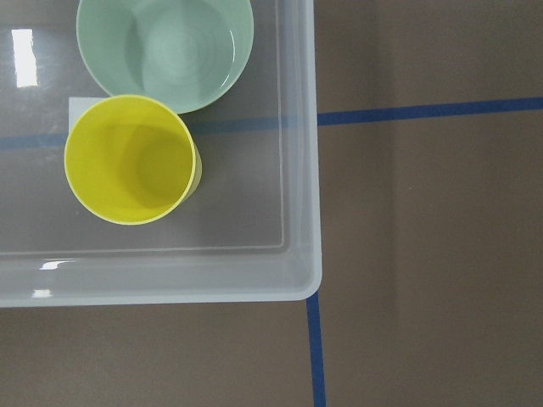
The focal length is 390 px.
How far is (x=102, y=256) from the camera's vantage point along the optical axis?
1.030ft

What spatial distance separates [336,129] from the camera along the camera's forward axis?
1.038ft

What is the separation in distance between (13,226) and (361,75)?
0.303 m

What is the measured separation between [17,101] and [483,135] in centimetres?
37.3

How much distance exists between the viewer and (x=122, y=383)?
1.043 ft

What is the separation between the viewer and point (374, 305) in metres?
0.320

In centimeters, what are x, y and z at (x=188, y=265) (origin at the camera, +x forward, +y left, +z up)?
(30.9, 6.5, -4.7)

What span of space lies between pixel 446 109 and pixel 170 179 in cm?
22.8

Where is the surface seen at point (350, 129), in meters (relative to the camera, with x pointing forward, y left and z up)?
(0.316, -0.063, 0.061)

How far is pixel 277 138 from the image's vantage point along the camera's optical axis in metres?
0.315

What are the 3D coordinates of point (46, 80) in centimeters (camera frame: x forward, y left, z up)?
(31.1, 17.8, 9.9)

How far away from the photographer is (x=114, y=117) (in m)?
0.255

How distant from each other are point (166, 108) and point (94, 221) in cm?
13.2

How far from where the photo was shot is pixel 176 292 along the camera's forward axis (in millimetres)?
225

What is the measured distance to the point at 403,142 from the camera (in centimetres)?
31.7

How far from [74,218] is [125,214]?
0.088 meters

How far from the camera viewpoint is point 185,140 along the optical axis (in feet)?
1.016

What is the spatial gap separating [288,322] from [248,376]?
0.179 feet
